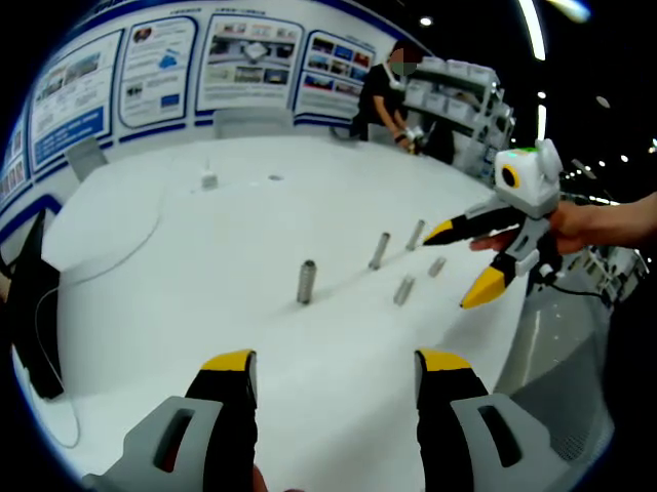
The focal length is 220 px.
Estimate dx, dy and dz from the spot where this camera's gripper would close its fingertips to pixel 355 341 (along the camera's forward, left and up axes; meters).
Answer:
(0.097, -0.021, -0.036)

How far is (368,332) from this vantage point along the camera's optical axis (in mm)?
224

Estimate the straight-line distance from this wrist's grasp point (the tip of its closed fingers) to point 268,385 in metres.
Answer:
0.094

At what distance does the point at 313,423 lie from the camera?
0.138 metres

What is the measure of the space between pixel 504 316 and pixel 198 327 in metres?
0.441

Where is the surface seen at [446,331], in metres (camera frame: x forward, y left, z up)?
(0.239, -0.146, -0.103)

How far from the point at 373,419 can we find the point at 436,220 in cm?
48.0

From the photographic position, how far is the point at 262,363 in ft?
0.570

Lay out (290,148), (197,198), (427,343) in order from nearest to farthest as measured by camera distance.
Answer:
1. (427,343)
2. (197,198)
3. (290,148)

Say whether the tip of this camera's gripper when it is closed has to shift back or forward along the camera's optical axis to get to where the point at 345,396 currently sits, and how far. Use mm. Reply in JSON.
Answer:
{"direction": "forward", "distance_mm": 48}

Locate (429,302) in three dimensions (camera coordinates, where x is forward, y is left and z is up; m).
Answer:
(0.275, -0.135, -0.072)

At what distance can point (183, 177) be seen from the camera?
0.442 meters

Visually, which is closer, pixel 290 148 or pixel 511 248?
pixel 511 248

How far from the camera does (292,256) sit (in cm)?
29.7

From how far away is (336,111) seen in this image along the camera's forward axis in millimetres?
2210

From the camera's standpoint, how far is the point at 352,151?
37.90 inches

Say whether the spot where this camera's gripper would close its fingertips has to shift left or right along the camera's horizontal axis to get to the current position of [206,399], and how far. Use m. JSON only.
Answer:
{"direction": "left", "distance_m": 0.047}

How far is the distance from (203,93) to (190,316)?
207.1 cm

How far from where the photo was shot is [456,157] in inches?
78.92

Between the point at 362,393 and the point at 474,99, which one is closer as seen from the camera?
the point at 362,393

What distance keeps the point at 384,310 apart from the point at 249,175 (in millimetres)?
450

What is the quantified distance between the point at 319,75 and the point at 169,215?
7.714ft

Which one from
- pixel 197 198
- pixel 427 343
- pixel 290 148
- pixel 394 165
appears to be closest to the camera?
pixel 427 343

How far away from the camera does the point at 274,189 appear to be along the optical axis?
458mm

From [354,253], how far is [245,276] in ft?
0.534

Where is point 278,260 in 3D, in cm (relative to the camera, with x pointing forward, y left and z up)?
(28.6, 7.1, -1.3)

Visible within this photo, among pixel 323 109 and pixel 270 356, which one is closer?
pixel 270 356
